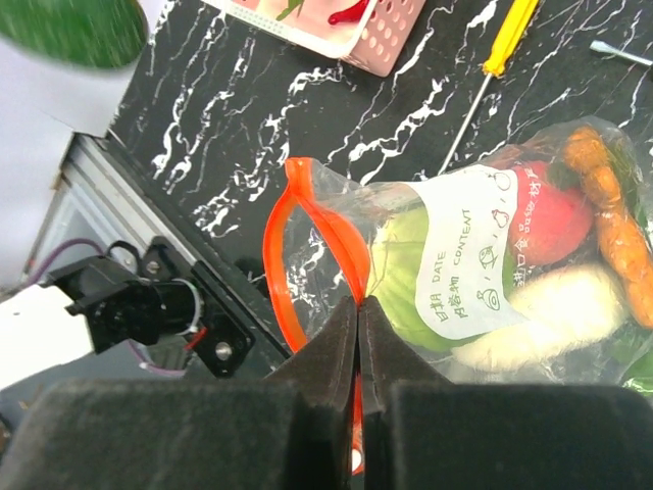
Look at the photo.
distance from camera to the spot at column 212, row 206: 53.1 cm
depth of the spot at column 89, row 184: 66.2 cm
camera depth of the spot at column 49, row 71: 58.8 cm
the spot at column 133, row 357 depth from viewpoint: 59.9 cm
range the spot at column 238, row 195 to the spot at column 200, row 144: 8.9 cm
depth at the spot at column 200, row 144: 54.5 cm
